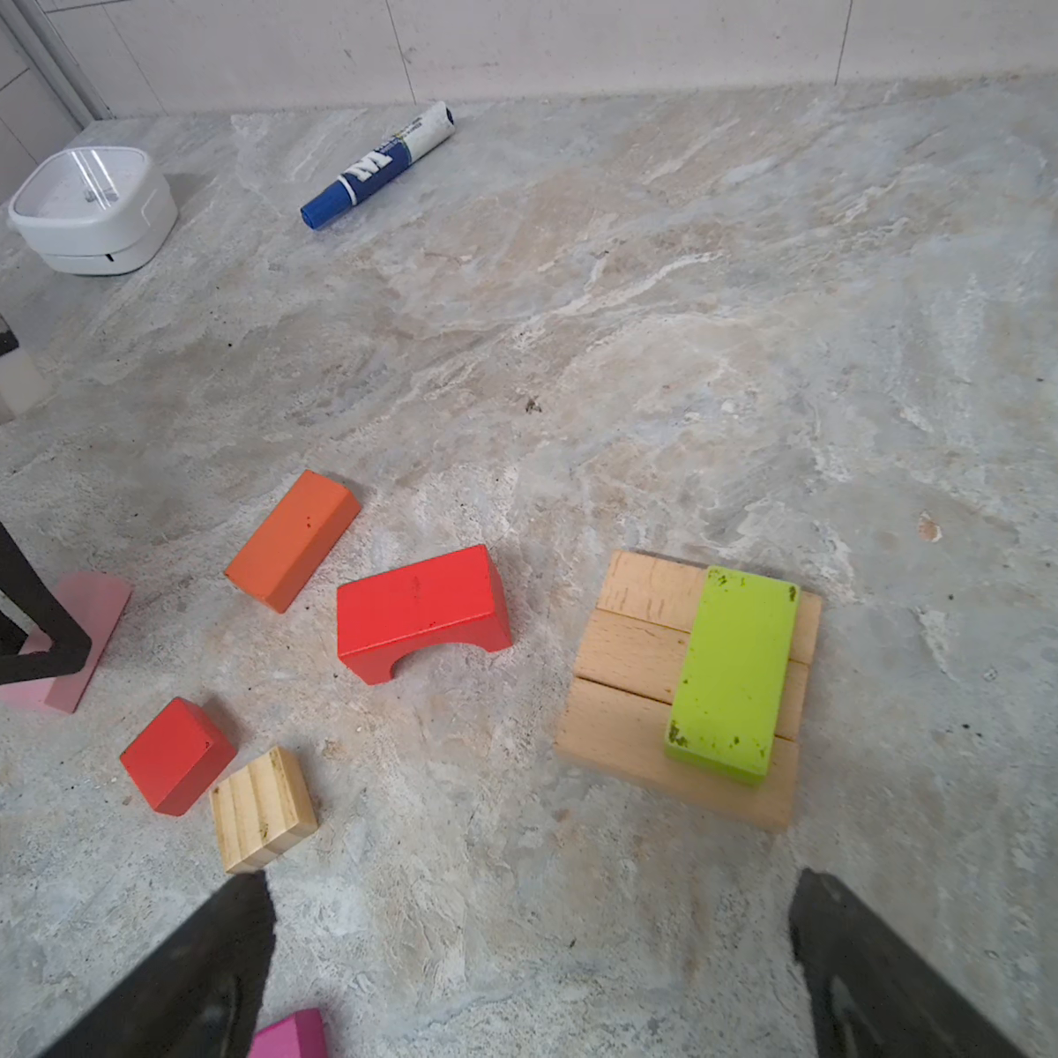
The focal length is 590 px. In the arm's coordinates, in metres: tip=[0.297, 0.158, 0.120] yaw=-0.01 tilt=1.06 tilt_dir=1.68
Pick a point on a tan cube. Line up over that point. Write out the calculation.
Tan cube: at (261, 802)
Spot straight below the gripper: (595, 946)
Offset right in the picture: about -0.114 m
Offset up in the picture: about 0.043 m
Picture right, in the arm's axes = (cos(yaw), sin(yaw)) = (cos(-0.01), sin(-0.01)) = (1.000, -0.010)
Picture up, in the arm's axes = (-sin(yaw), cos(yaw)) = (0.010, 1.000)
Move = offset right * picture right + offset up * picture up = -0.114 * (1.000, -0.010) + 0.043 * (0.010, 1.000) = (-0.114, 0.044) m
Target = tip + move = (0.297, 0.158) + (-0.114, 0.044) = (0.183, 0.202) m
Distance to move = sqrt((-0.114)^2 + 0.044^2) = 0.122 m
Lined up before the move (within 0.02 m)? 0.122 >= 0.02, so no
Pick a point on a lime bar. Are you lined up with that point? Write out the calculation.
Lime bar: at (719, 736)
Spot straight below the gripper: (595, 946)
Offset right in the picture: about 0.044 m
Offset up in the picture: about 0.048 m
Picture right, in the arm's axes = (cos(yaw), sin(yaw)) = (cos(-0.01), sin(-0.01)) = (1.000, -0.010)
Picture up, in the arm's axes = (-sin(yaw), cos(yaw)) = (0.010, 1.000)
Move = offset right * picture right + offset up * picture up = 0.044 * (1.000, -0.010) + 0.048 * (0.010, 1.000) = (0.044, 0.048) m
Target = tip + move = (0.297, 0.158) + (0.044, 0.048) = (0.341, 0.206) m
Distance to move = sqrt(0.044^2 + 0.048^2) = 0.065 m
Lined up (within 0.02 m)? 0.065 >= 0.02, so no
